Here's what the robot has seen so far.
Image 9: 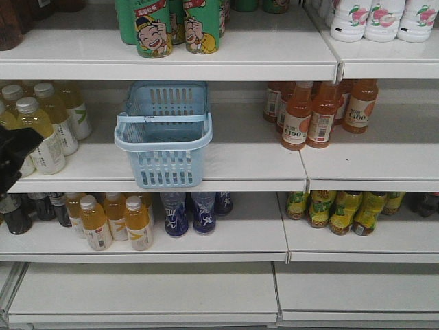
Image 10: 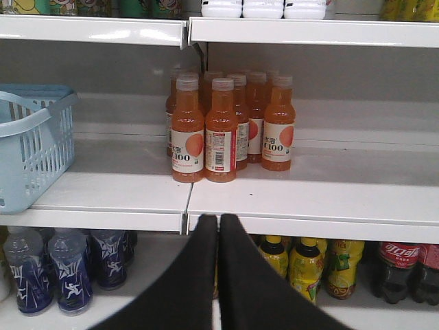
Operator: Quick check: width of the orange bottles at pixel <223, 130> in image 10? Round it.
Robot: Somewhere near 6 centimeters.
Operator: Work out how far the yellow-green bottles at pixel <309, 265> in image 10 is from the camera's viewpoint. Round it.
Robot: I'd estimate 66 centimeters.
